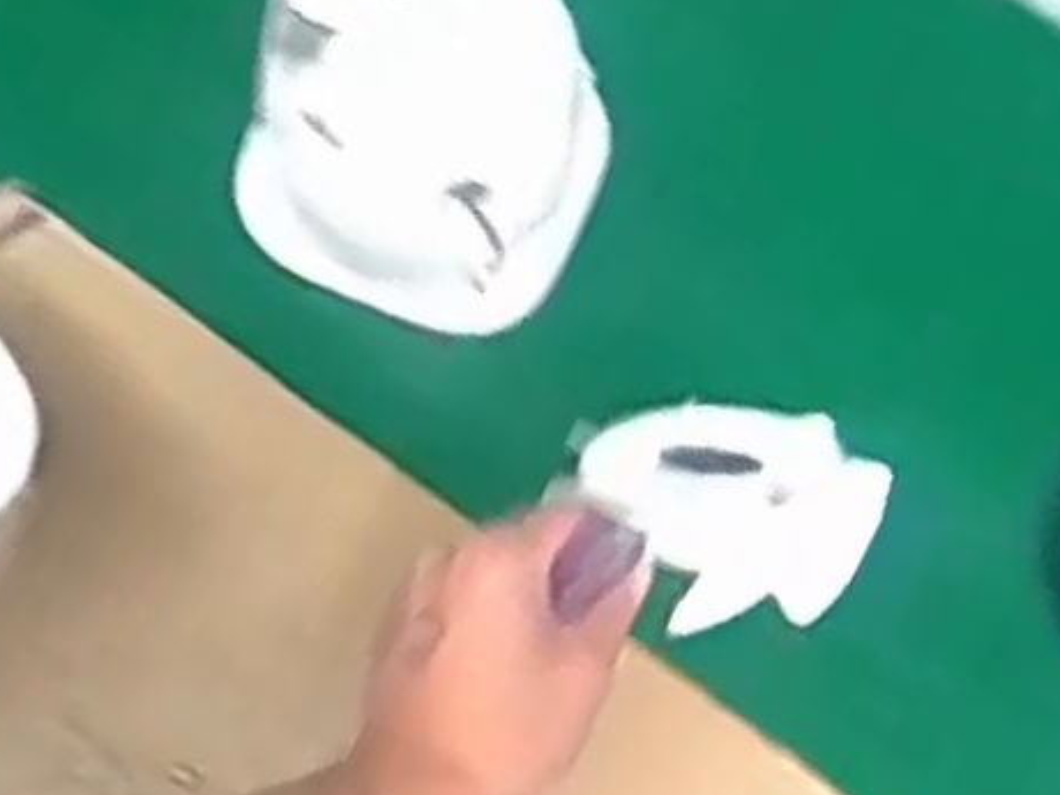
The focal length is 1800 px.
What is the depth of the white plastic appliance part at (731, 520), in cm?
64.0
